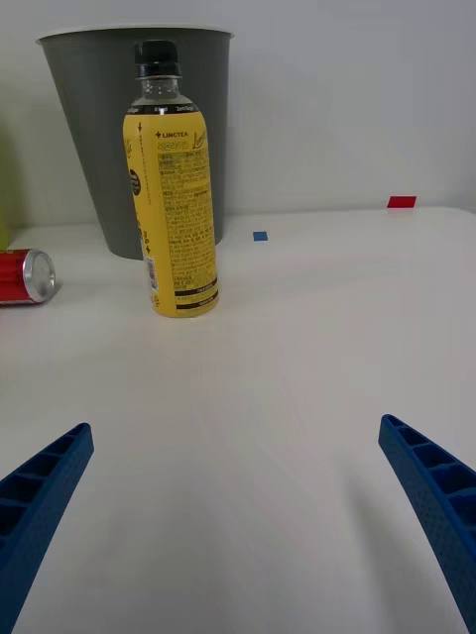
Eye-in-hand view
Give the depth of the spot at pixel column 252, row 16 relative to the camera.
18.9 inches or so.

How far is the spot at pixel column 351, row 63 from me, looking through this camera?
Close to 20.2 inches.

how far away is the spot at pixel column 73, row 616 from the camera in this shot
I'd say 6.1 inches.

